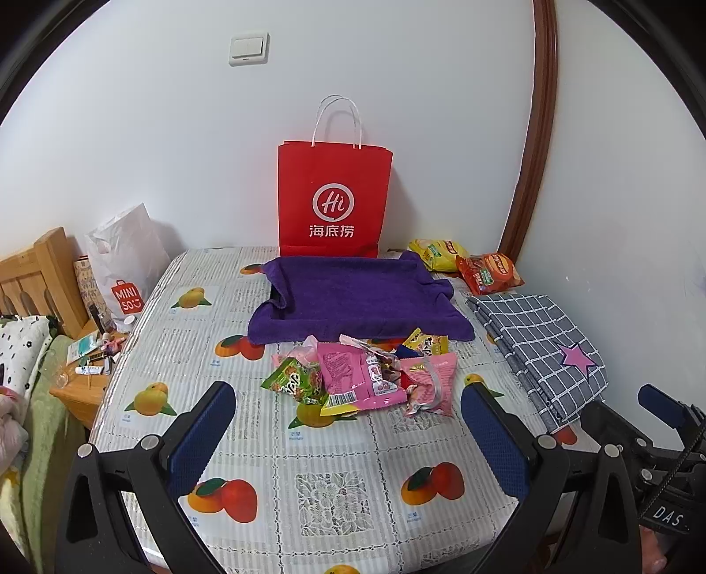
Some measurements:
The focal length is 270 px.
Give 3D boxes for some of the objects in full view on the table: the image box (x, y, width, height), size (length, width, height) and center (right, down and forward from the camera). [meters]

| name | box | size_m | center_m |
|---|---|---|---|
| pink snack bag | [400, 353, 57, 63] | [0.077, 0.061, 0.066] | [0.098, 0.135, 0.328] |
| pink snack bag | [317, 342, 90, 73] | [0.106, 0.100, 0.063] | [0.006, 0.115, 0.342] |
| green candy bag | [261, 357, 62, 47] | [0.077, 0.039, 0.058] | [-0.076, 0.123, 0.319] |

